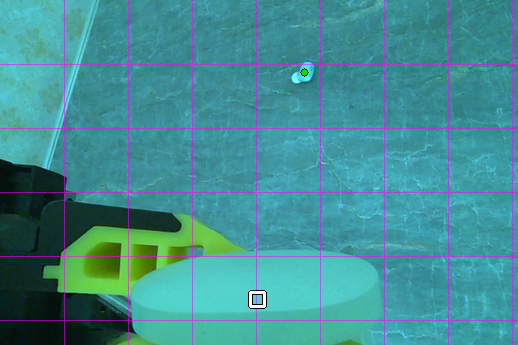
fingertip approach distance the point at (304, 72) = 13.2 in.
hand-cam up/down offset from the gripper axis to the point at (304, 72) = Up by 1.2 in.
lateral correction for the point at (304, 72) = Right.
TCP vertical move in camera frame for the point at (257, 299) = Up.
